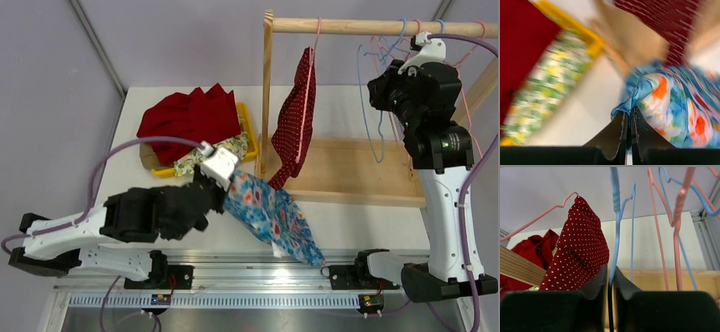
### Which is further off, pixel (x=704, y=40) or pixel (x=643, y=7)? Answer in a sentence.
Given pixel (x=704, y=40) and pixel (x=643, y=7), the farther one from the lens is pixel (x=704, y=40).

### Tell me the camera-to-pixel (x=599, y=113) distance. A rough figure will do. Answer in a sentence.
In this image, the depth of pixel (x=599, y=113) is roughly 51 centimeters.

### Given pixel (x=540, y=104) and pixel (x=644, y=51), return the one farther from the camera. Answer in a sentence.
Of pixel (x=540, y=104) and pixel (x=644, y=51), the camera is farther from pixel (x=644, y=51).

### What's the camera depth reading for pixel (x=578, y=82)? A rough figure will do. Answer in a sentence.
Pixel (x=578, y=82) appears at a camera distance of 55 centimeters.

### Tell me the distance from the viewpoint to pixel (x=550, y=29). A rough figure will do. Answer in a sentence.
Looking through the camera, pixel (x=550, y=29) is about 45 centimeters away.

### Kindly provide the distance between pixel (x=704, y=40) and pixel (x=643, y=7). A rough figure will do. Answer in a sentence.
The direct distance between pixel (x=704, y=40) and pixel (x=643, y=7) works out to 22 centimeters.

